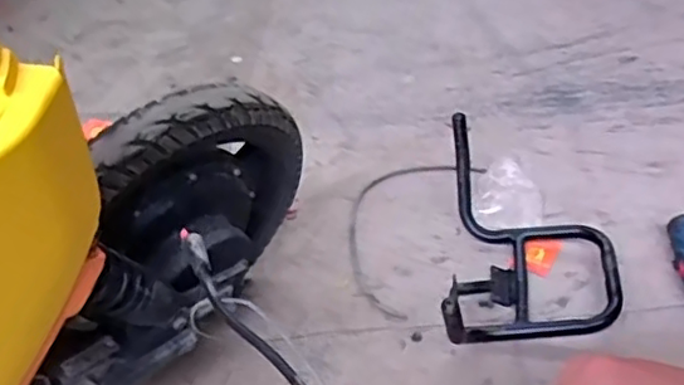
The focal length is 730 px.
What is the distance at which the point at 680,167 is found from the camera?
1080mm

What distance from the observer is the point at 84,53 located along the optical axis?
4.968 feet

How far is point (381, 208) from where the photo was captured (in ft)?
3.47

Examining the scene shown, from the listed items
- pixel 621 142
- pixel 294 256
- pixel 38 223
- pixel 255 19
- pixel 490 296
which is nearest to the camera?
pixel 38 223

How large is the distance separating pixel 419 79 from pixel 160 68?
1.671ft

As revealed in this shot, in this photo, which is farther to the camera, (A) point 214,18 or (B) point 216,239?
(A) point 214,18

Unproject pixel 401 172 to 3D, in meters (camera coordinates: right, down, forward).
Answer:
(0.092, -0.030, 1.118)

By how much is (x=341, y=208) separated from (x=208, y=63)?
51.1cm

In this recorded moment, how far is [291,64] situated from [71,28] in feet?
1.86

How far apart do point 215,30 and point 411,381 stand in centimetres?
96.6

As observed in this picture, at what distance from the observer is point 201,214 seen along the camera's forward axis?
0.75m

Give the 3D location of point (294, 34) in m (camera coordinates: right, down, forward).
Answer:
(-0.096, -0.321, 1.478)

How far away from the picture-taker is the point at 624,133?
1.15 metres

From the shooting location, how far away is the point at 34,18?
1667 mm

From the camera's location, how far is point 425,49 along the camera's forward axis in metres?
1.38

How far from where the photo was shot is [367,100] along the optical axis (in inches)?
50.25

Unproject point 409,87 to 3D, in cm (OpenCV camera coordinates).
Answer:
(12.1, -18.8, 130.4)

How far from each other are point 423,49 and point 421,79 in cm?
9.5

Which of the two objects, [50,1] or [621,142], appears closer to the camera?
[621,142]

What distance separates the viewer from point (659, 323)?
87.0 centimetres

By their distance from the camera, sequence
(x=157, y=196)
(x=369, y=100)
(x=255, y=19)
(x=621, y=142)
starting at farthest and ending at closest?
(x=255, y=19), (x=369, y=100), (x=621, y=142), (x=157, y=196)

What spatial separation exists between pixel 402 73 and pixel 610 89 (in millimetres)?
360

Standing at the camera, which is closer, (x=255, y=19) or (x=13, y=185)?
(x=13, y=185)
